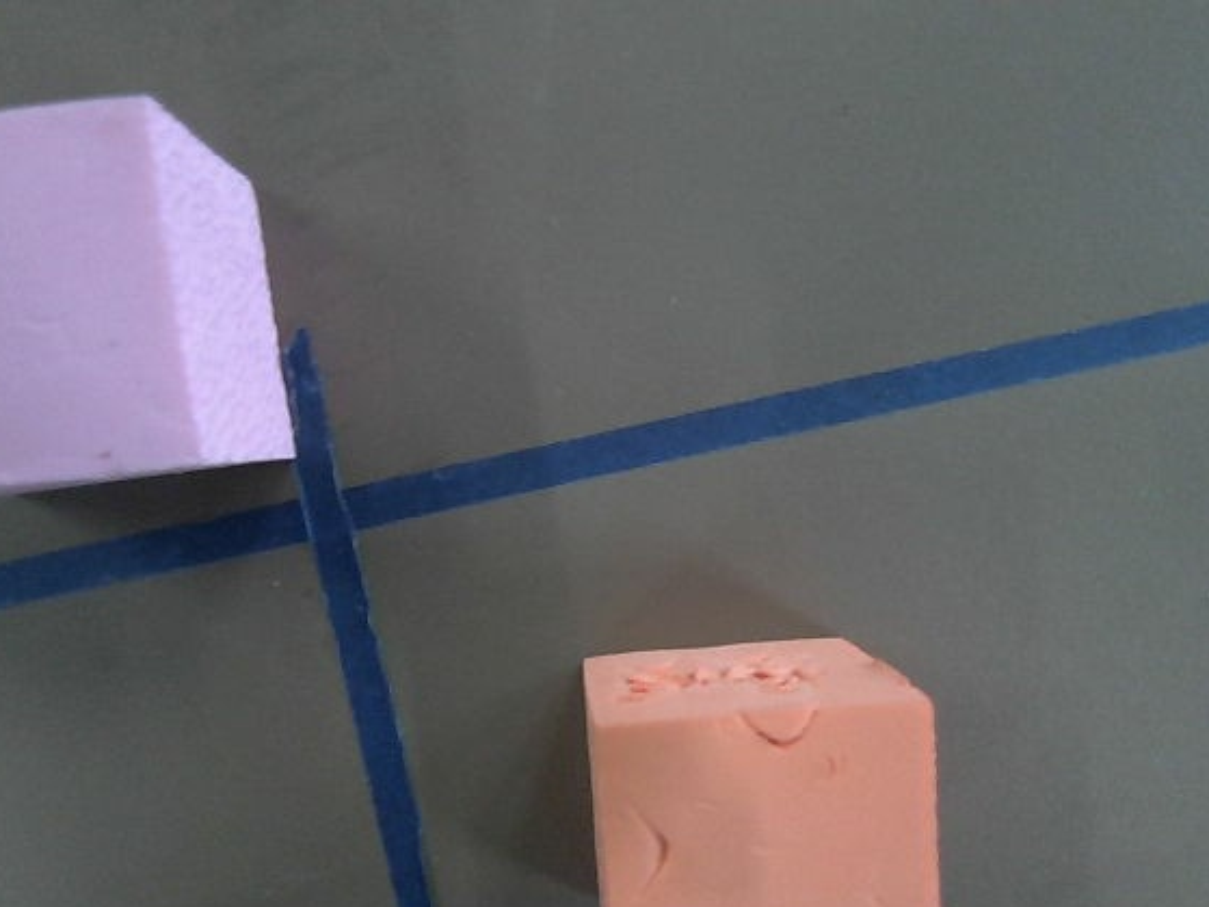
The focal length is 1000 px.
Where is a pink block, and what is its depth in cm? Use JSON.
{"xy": [78, 301], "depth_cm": 16.2}
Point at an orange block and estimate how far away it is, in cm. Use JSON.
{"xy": [771, 856], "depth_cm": 17.8}
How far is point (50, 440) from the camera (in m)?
0.163
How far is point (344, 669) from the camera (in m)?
0.229
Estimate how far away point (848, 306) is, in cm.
23.1
